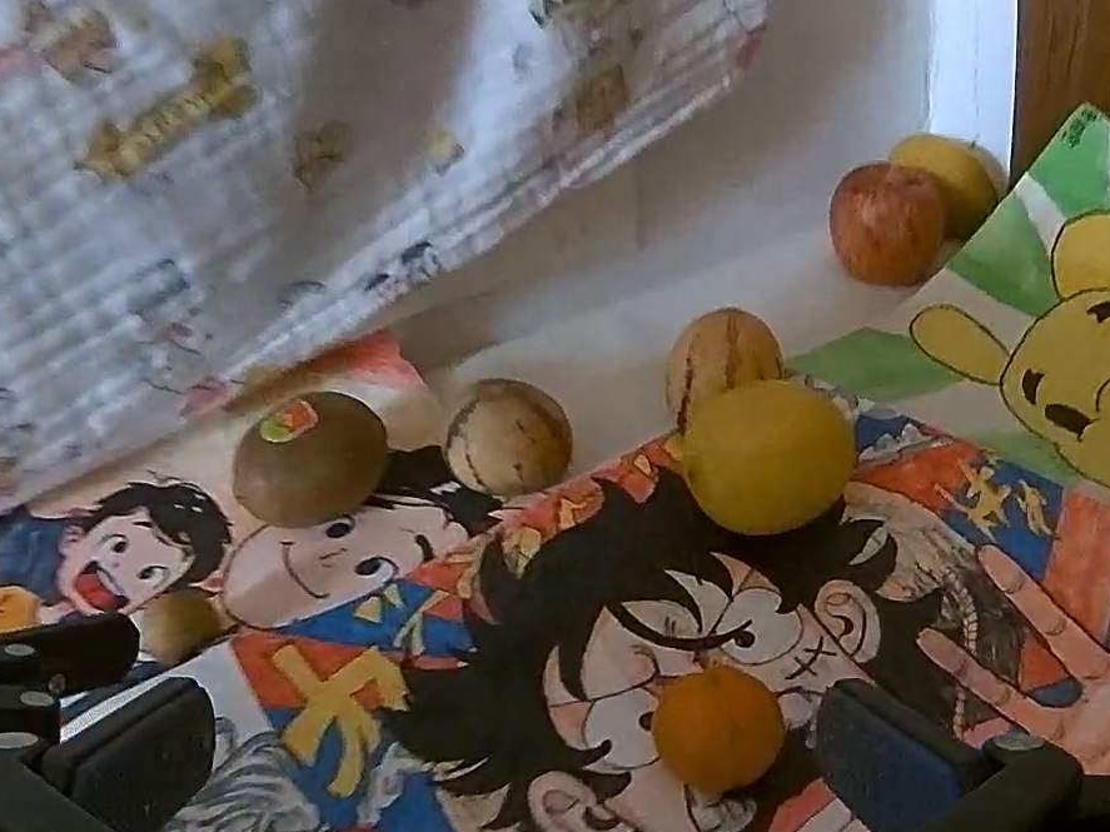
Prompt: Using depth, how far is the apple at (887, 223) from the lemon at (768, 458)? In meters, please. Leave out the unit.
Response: 0.198

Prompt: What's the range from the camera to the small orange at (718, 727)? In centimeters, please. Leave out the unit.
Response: 24.7

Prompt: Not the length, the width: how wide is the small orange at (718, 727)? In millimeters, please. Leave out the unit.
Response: 37

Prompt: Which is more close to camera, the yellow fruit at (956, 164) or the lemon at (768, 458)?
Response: lemon

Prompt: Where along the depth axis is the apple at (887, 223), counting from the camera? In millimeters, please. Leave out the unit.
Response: 435

